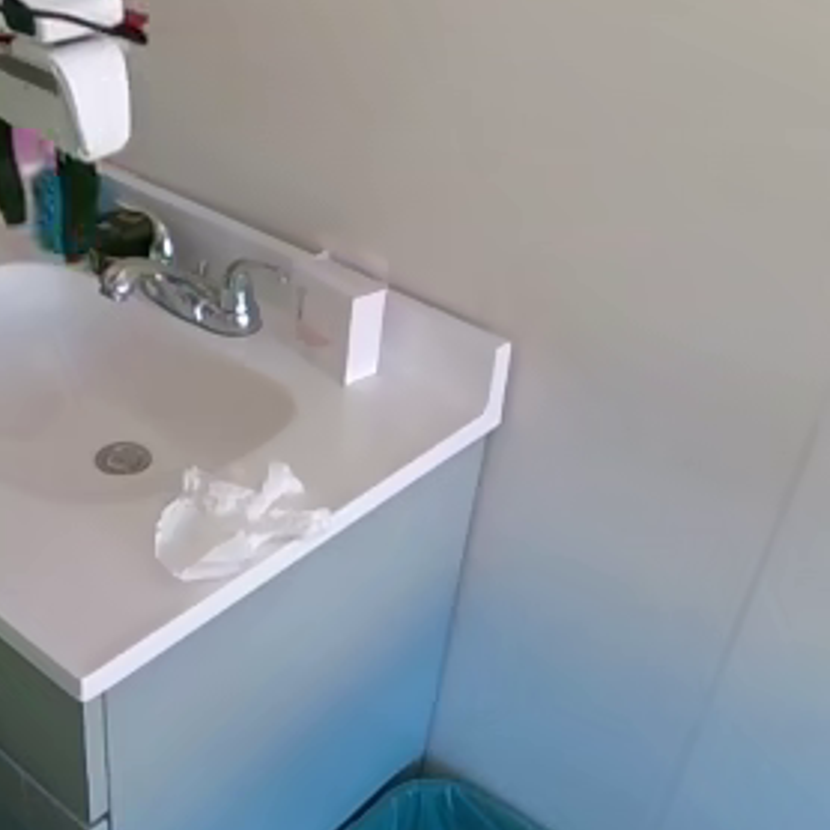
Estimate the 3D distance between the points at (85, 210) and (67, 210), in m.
0.017
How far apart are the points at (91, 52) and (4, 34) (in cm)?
7.3
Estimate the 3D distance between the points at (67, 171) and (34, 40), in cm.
9.7
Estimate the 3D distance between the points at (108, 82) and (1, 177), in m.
0.174
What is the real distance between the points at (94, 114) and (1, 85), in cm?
10.1
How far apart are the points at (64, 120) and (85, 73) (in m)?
0.042
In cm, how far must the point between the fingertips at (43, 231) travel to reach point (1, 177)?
5.3
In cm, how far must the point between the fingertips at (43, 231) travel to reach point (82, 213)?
6.1
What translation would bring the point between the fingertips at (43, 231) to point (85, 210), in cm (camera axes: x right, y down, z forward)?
3.9, -0.6, -4.8
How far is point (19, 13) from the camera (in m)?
0.752
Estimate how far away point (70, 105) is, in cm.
77.6
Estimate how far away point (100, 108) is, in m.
0.777
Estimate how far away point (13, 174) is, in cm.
92.0
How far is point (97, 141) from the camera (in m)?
0.786
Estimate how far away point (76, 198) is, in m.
0.851
